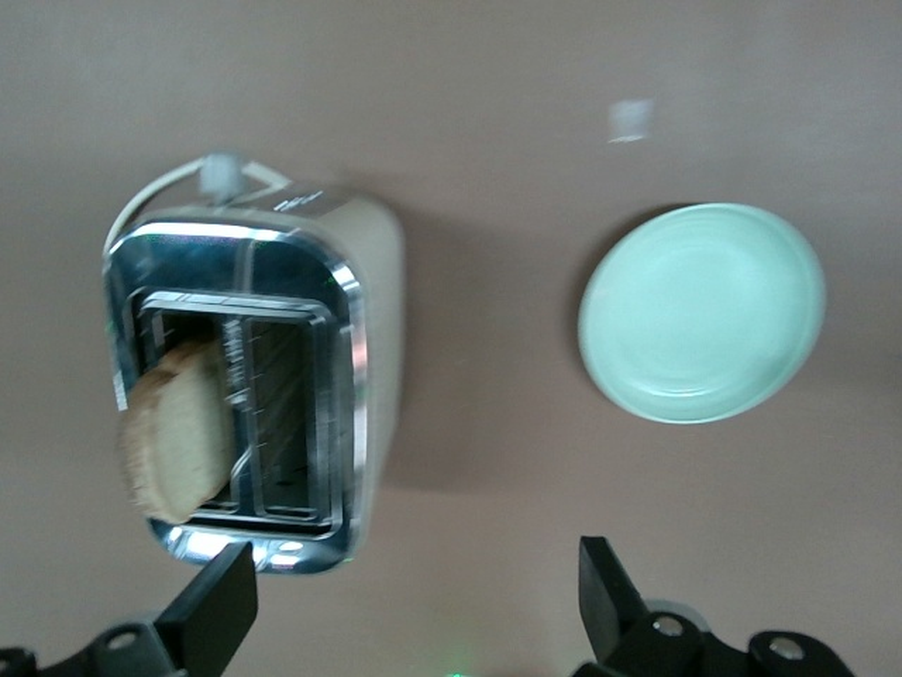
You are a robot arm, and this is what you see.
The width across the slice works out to 6cm.
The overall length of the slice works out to 10cm.
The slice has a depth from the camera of 31cm.
